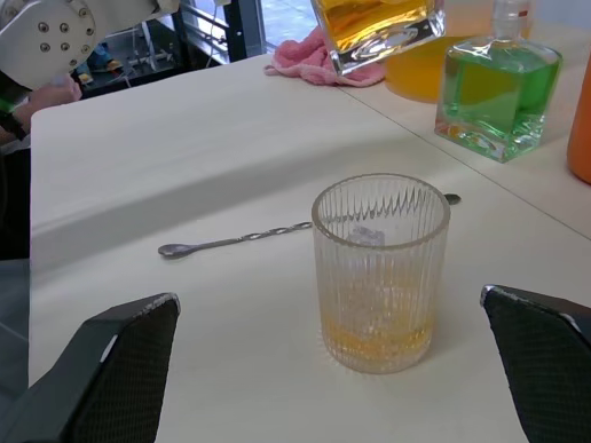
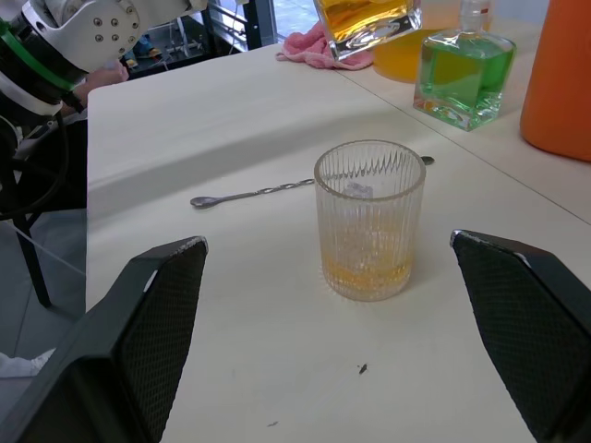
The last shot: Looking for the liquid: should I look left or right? Right
